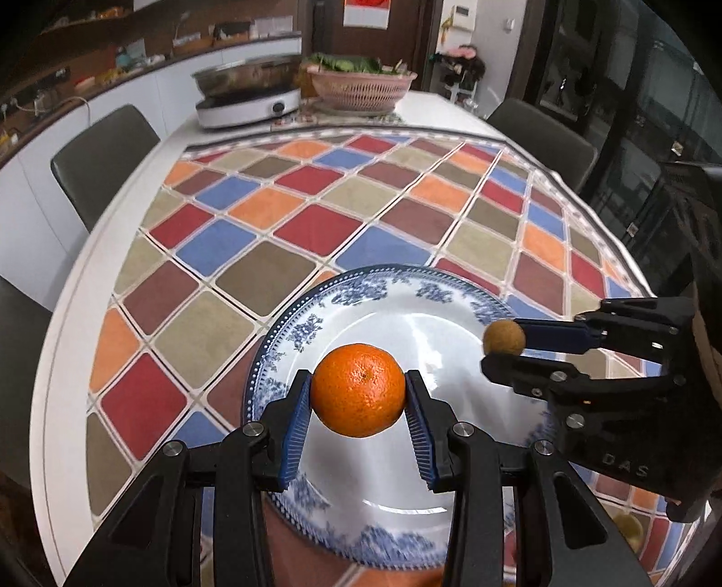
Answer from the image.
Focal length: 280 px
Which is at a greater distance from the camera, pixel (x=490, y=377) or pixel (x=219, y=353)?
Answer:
pixel (x=219, y=353)
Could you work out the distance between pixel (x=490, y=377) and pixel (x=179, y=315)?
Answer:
9.2 inches
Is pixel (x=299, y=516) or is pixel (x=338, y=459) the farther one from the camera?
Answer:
pixel (x=338, y=459)
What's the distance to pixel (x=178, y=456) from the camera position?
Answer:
2.2 inches
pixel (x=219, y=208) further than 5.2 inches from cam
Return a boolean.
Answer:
true
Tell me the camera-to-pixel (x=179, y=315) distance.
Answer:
7.9 inches
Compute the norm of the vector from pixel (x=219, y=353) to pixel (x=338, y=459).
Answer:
4.5 inches
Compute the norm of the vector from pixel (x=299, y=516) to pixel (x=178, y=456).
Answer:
3.8 inches
